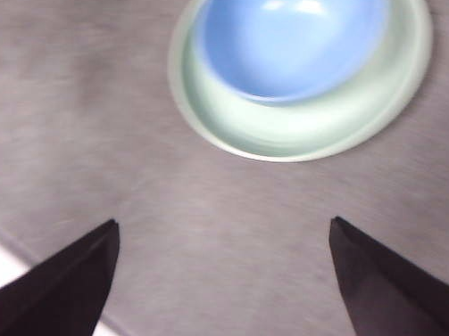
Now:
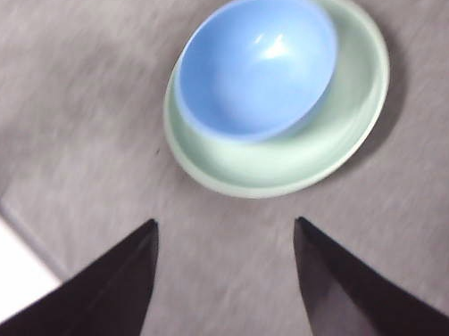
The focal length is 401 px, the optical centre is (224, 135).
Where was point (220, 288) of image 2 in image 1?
[125, 188]
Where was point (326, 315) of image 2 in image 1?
on the gripper
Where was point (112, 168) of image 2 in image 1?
[16, 97]
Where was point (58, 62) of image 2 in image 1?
out of view
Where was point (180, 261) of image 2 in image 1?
[86, 172]
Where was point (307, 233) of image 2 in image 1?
on the gripper
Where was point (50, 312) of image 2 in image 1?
on the gripper
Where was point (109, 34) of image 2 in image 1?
out of view
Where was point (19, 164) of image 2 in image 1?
out of view
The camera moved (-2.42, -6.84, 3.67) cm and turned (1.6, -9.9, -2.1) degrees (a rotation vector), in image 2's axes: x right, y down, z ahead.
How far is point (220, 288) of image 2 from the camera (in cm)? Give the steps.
In image 1: (125, 188)
Lens distortion: small
Corrected for the turn = (125, 188) rotated by (-1.6, 9.9, 2.1) degrees = (194, 196)
Shift in y = 196 - 288 = -92 px
Pixels from centre = 196 - 135 = 61 px
Depth = (focal length · move down - pixels from centre · move ahead) / shift = (401 · (-6.84) - 61 · 3.67) / (-92) = (-2742.84 - 223.87) / (-92) = -2966.71 / (-92) = 32.2 cm
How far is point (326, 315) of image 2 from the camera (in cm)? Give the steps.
In image 1: it moves with the camera, so can't triangulate
Depth ≈ 9.3 cm
